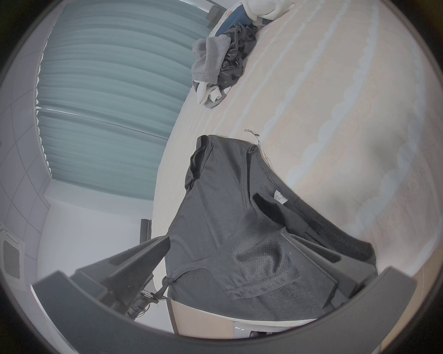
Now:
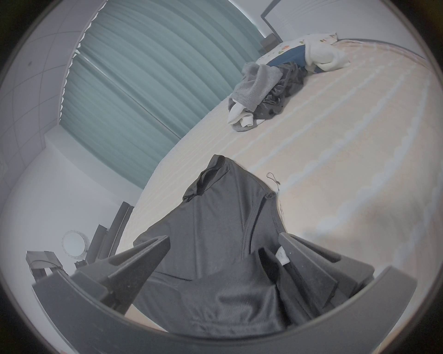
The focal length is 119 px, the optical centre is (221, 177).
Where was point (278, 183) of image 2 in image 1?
[257, 135]
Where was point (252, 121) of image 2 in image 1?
[220, 92]
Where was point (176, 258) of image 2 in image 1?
[197, 242]
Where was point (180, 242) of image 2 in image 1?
[196, 226]
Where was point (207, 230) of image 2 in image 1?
[212, 204]
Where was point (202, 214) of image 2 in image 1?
[205, 192]
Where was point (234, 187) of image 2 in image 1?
[222, 157]
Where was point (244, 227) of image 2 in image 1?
[240, 187]
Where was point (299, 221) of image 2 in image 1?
[285, 161]
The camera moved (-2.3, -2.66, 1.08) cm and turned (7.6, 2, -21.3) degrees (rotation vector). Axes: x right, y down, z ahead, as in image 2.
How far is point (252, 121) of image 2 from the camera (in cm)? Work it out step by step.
Same point in image 1: (220, 92)
Lens distortion: too large to triangulate
Estimated depth ≈ 30.4 cm
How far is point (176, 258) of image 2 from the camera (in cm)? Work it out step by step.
Same point in image 1: (197, 242)
Lens distortion: too large to triangulate
Estimated depth ≈ 21.8 cm
